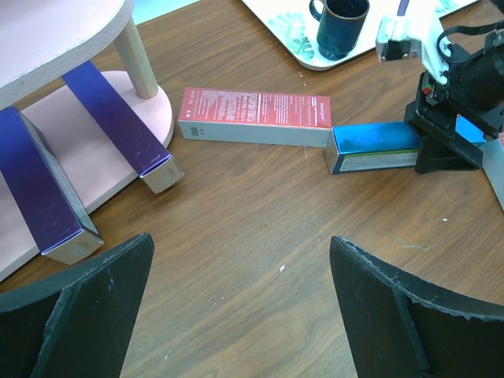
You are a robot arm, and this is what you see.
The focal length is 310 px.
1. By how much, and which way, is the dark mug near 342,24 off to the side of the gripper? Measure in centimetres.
right: 13
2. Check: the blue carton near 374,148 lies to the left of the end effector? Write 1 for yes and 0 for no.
0
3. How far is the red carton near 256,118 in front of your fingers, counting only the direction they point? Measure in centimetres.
25
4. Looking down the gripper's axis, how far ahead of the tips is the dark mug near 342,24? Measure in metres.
0.37
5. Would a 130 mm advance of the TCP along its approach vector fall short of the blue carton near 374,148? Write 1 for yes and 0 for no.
1
